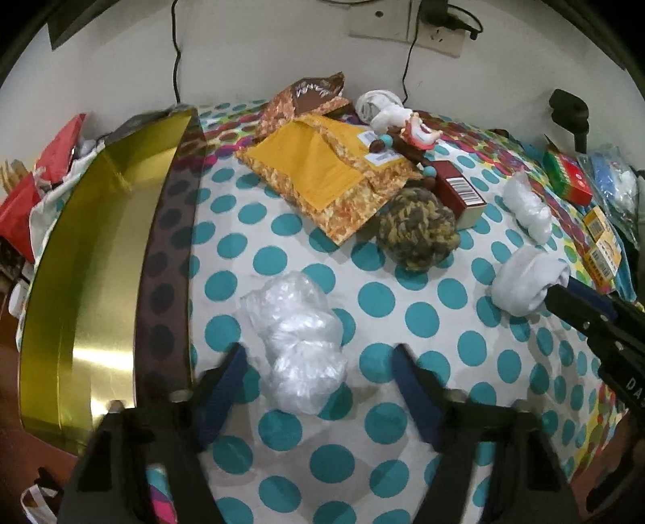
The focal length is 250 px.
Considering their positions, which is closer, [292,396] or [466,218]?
[292,396]

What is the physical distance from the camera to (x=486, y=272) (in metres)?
0.165

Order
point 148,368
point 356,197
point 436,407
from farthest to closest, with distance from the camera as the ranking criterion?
1. point 356,197
2. point 148,368
3. point 436,407

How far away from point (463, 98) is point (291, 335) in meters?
0.442

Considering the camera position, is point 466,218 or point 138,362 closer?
point 138,362

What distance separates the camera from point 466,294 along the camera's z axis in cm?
15.6

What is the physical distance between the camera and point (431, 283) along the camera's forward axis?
162mm

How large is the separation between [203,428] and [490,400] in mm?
163

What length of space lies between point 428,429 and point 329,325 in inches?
2.61

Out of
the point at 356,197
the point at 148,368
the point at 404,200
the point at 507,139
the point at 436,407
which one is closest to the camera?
the point at 436,407

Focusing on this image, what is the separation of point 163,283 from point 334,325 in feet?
0.332

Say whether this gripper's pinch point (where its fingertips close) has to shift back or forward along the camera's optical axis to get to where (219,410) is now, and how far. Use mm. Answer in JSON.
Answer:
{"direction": "back", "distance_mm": 53}

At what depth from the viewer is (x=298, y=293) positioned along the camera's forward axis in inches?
4.80

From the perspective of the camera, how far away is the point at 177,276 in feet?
0.484

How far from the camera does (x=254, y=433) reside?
0.116 m

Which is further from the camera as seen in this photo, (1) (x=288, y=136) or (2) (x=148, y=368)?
(1) (x=288, y=136)

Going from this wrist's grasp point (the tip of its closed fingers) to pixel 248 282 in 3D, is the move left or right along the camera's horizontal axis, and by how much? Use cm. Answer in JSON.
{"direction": "left", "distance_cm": 4.7}

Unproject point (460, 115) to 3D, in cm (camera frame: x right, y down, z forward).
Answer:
(24.4, -27.9, 30.4)

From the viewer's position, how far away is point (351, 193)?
6.36 inches

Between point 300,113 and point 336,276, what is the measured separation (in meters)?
0.193

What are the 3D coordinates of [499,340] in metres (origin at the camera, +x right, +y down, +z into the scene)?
(0.129, 0.044, 0.138)

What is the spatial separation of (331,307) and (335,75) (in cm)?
31.2

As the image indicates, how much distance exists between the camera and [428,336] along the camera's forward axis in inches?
5.62

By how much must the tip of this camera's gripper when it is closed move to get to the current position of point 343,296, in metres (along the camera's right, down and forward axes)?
(0.016, -0.023, 0.028)

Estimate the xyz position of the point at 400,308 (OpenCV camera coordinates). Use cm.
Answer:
(5.3, 1.9, 15.3)

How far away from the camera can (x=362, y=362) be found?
137mm

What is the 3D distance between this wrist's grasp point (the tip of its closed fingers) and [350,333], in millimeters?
25
